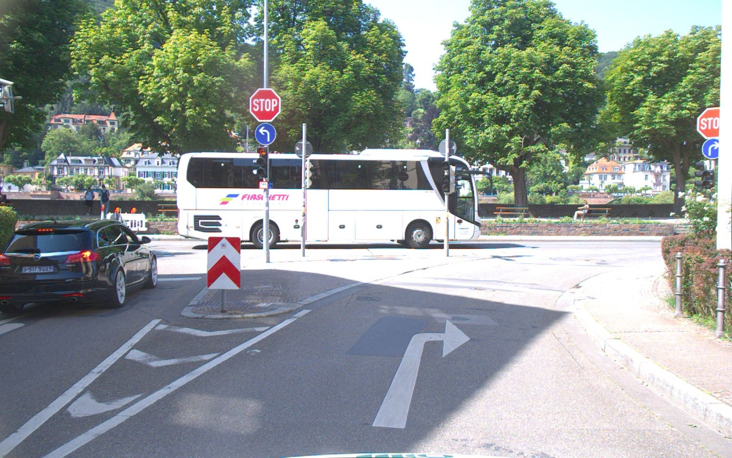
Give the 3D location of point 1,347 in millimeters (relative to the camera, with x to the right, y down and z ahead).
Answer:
(-4464, 1408, 7419)

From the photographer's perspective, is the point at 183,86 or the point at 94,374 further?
the point at 183,86

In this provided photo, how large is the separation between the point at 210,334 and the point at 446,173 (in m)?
13.6

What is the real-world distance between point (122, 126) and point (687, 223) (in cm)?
3082

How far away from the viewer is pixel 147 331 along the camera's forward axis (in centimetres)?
831

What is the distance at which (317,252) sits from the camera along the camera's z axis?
893 inches

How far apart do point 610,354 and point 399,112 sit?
31311 mm

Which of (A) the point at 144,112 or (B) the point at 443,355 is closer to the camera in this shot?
(B) the point at 443,355

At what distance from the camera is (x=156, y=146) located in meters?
36.1

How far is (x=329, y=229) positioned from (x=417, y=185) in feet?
12.7

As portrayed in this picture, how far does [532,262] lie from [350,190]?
7830 millimetres

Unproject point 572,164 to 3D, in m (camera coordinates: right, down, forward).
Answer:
(13.07, -3.80, 40.13)

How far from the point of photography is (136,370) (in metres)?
6.23

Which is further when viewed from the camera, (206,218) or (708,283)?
(206,218)

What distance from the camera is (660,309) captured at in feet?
31.8

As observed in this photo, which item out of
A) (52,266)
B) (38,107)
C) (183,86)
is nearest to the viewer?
(52,266)

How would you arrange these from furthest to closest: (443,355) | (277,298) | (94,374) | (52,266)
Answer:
(277,298) → (52,266) → (443,355) → (94,374)

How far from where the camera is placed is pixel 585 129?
4013 centimetres

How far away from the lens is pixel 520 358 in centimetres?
709

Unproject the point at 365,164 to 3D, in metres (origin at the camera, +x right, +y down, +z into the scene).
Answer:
(-0.25, -2.28, 24.26)

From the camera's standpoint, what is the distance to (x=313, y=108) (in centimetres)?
3492

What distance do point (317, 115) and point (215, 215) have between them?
1353 centimetres

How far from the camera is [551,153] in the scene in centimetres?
3813
